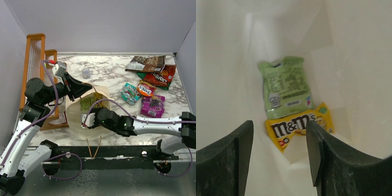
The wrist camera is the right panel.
Tell me if pixel x=289, y=92 is beyond 80 cm from the camera.
A: No B: Yes
Answer: A
delta depth pixel x=281, y=43 vs pixel x=226, y=138?
A: 75.4 cm B: 24.4 cm C: 51.8 cm D: 35.5 cm
Answer: B
Depth reading at pixel x=265, y=37?
A: 32.3 cm B: 17.0 cm
Answer: A
Find the real distance, not the image one, between pixel x=235, y=44 and pixel x=281, y=43.
A: 9.3 cm B: 15.7 cm C: 26.5 cm D: 5.5 cm
Answer: A
Is pixel x=235, y=44 nearer the camera than pixel x=286, y=26 is?
A: No B: Yes
Answer: B
What is the depth value of pixel x=244, y=21?
A: 42.2 cm B: 29.5 cm
Answer: B
Compute the norm of the vector from pixel x=244, y=21 to pixel x=265, y=37.
A: 4.6 cm B: 3.0 cm C: 6.9 cm
Answer: A
